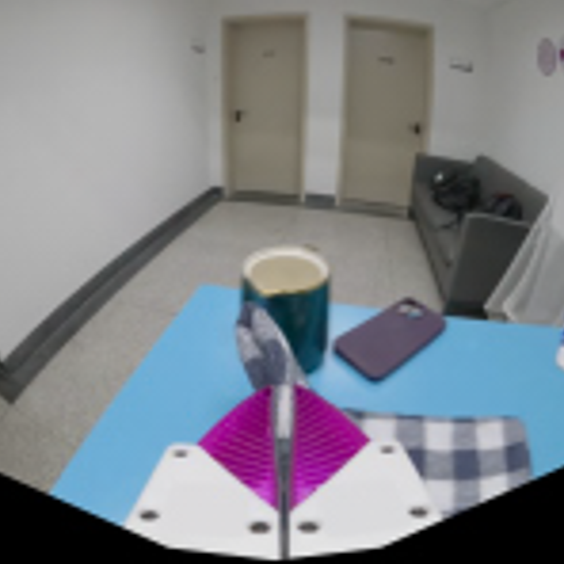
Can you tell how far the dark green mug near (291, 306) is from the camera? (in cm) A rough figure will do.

Roughly 33 centimeters

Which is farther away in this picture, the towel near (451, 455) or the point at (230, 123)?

The point at (230, 123)

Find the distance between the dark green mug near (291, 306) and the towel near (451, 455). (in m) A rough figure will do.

Roughly 0.22 meters

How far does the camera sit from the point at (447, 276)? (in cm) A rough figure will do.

Roughly 181 centimeters

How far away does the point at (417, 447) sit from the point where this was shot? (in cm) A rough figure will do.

Roughly 27 centimeters

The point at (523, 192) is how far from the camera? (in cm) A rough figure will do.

Roughly 183 centimeters

